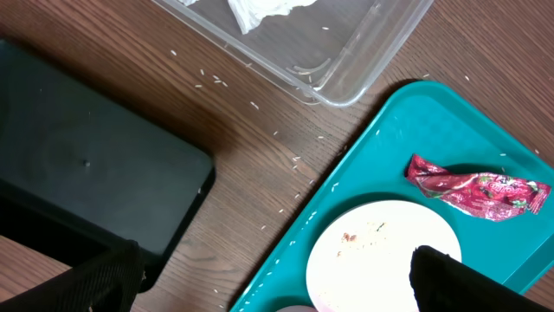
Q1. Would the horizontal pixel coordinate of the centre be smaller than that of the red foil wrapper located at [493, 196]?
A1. Yes

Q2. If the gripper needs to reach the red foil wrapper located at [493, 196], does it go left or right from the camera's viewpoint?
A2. Right

